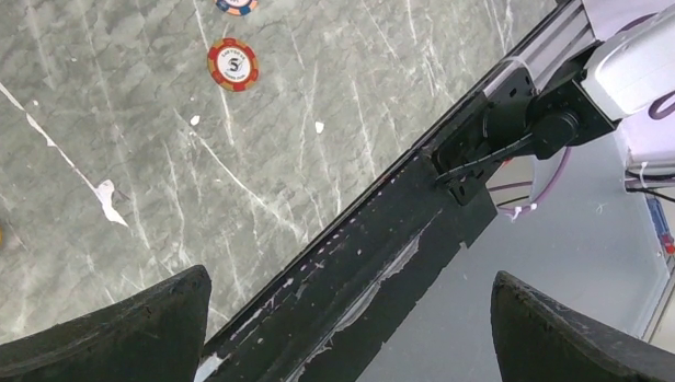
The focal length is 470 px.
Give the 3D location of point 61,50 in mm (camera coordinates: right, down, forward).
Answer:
(-173, -88, 314)

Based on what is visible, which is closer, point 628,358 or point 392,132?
point 628,358

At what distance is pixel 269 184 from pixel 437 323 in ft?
0.767

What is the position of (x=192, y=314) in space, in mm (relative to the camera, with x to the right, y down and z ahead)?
(-41, 35, 134)

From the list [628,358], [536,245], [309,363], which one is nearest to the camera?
[628,358]

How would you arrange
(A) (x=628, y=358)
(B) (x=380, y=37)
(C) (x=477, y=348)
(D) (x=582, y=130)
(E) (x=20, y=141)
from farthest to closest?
1. (C) (x=477, y=348)
2. (B) (x=380, y=37)
3. (D) (x=582, y=130)
4. (E) (x=20, y=141)
5. (A) (x=628, y=358)

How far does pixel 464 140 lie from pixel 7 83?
0.390m

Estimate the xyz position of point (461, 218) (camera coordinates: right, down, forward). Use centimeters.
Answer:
(13.6, 3.0, 50.9)

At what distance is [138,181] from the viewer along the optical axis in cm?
33.4

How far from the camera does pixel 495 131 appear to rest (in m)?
0.502

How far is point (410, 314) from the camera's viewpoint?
1.512ft

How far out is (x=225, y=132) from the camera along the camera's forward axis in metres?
0.370

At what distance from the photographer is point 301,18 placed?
0.412 metres

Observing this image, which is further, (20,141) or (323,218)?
(323,218)

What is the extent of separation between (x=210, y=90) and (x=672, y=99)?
647mm

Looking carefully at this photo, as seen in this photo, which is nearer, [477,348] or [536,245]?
[477,348]

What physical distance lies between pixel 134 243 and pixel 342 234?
0.172m

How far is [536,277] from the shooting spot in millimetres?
583

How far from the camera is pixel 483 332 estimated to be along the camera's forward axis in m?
0.522

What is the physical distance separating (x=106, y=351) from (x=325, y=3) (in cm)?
39.0

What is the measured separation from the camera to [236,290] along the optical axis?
1.206 ft

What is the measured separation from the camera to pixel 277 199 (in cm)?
39.1

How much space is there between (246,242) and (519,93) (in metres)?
0.384
